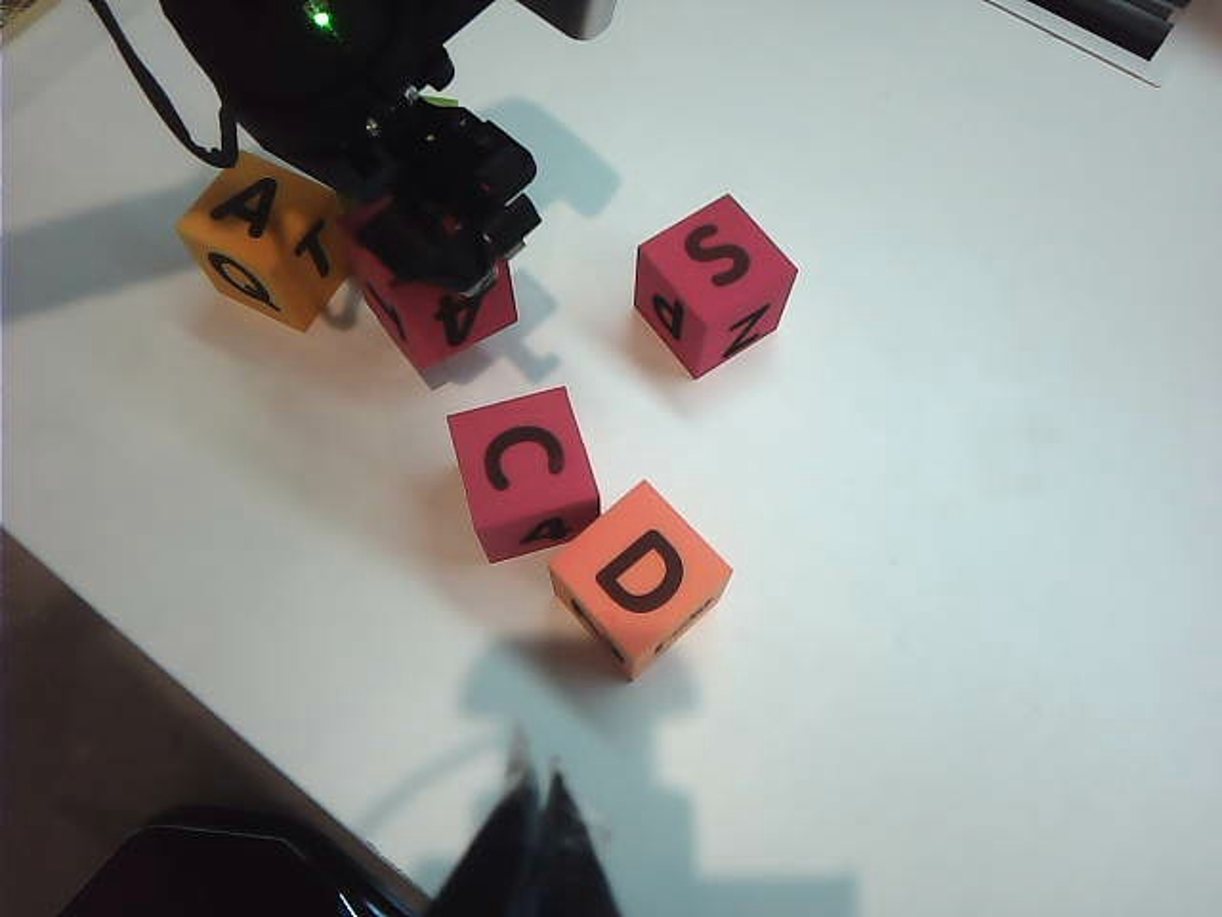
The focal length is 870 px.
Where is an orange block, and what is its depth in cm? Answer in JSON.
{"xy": [638, 574], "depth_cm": 32.7}
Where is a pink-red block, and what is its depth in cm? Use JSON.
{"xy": [715, 281], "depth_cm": 37.5}
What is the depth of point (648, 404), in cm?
40.8
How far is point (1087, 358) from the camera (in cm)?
42.2
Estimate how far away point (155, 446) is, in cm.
39.6
